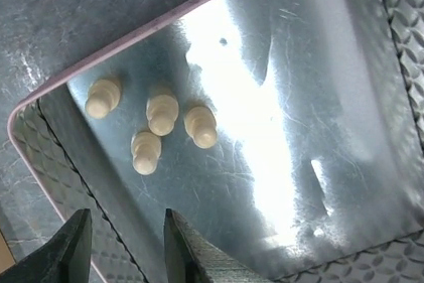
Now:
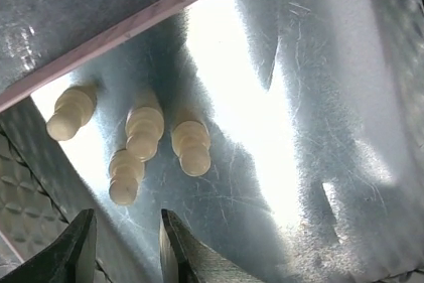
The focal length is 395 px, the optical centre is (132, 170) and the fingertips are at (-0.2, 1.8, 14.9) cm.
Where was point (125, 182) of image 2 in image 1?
[147, 152]
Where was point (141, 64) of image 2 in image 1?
[159, 59]
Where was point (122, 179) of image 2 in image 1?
[143, 154]
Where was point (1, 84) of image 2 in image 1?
[43, 76]
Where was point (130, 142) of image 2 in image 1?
[152, 120]
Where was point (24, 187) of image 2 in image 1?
[60, 163]
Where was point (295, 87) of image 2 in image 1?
[286, 77]
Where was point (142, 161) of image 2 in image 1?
[160, 137]
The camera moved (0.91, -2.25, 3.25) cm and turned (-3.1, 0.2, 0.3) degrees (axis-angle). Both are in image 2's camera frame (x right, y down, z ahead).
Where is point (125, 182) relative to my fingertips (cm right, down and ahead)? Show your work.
In image 1: (147, 152)
Lens distortion: small
Without the rotation = (147, 152) rotated by (3.1, -0.2, -0.3) degrees = (146, 130)
Shift in y = 130 − 182 = -52 px
Pixels from centre = 130 − 170 = -40 px
Depth = (focal length × move down − pixels from centre × move ahead) ÷ shift = (395 × (-2.25) − (-40) × 3.25) ÷ (-52) = (-888.75 − (-130)) ÷ (-52) = -758.75 ÷ (-52) = 14.6 cm
Right of the camera = (x − centre x) × depth ÷ focal length = (125 − 132) × 14.6 ÷ 395 = -0.3 cm
Down from the camera = (y − centre y) × depth ÷ focal length = (182 − 170) × 14.6 ÷ 395 = 0.4 cm
Offset = (right, down, depth) − fingertips = (-0.3, 0.4, 14.6) − (-0.2, 1.8, 14.9) = (-0.1, -1.4, -0.3) cm
Would the fingertips close on that exact spot? maybe
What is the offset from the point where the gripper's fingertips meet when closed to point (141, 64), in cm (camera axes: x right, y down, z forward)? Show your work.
In image 1: (159, 59)
Lens distortion: small
Without the rotation = (159, 59) rotated by (3.1, -0.2, -0.3) degrees = (157, 35)
Shift in y = 35 − 64 = -29 px
Pixels from centre = 35 − 170 = -135 px
Depth = (focal length × move down − pixels from centre × move ahead) ÷ shift = (395 × (-2.25) − (-135) × 3.25) ÷ (-29) = (-888.75 − (-438.75)) ÷ (-29) = -450 ÷ (-29) = 15.5 cm
Right of the camera = (x − centre x) × depth ÷ focal length = (141 − 132) × 15.5 ÷ 395 = 0.4 cm
Down from the camera = (y − centre y) × depth ÷ focal length = (64 − 170) × 15.5 ÷ 395 = -4.2 cm
Offset = (right, down, depth) − fingertips = (0.4, -4.2, 15.5) − (-0.2, 1.8, 14.9) = (0.6, -6.0, 0.6) cm
Would the fingertips close on that exact spot? no
